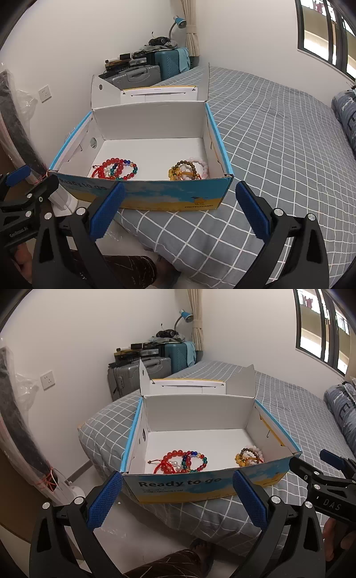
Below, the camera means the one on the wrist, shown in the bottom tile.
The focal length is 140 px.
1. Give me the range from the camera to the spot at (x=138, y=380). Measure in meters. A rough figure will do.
approximately 0.80 m
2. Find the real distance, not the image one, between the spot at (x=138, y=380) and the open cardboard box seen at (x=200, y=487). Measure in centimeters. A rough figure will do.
approximately 78 cm
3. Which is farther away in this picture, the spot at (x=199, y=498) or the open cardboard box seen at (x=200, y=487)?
the spot at (x=199, y=498)
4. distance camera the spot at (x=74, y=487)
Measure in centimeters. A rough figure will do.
approximately 77 cm
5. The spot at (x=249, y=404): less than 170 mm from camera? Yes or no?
no
